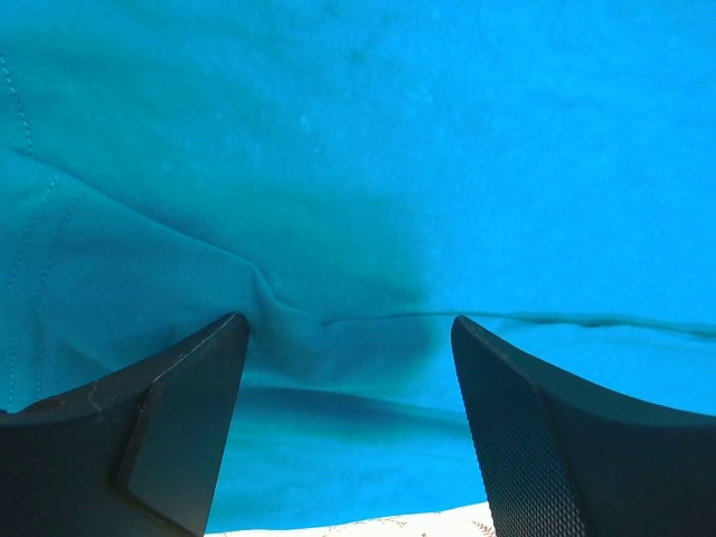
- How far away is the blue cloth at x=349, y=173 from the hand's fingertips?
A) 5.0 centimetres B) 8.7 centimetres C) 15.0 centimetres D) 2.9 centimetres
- A
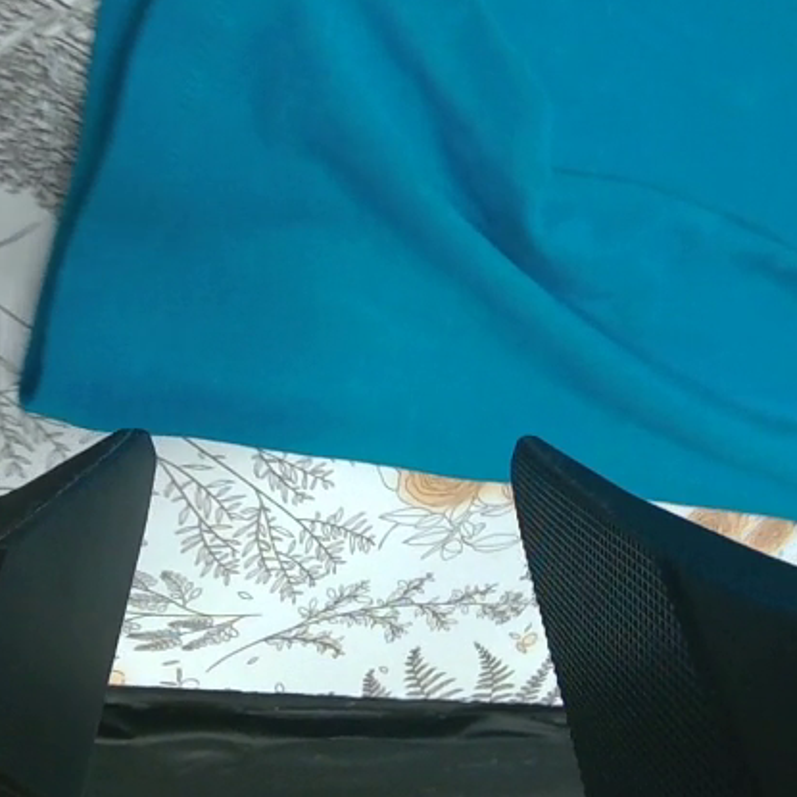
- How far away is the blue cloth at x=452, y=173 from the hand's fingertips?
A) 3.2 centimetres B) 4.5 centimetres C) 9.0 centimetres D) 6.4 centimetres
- C
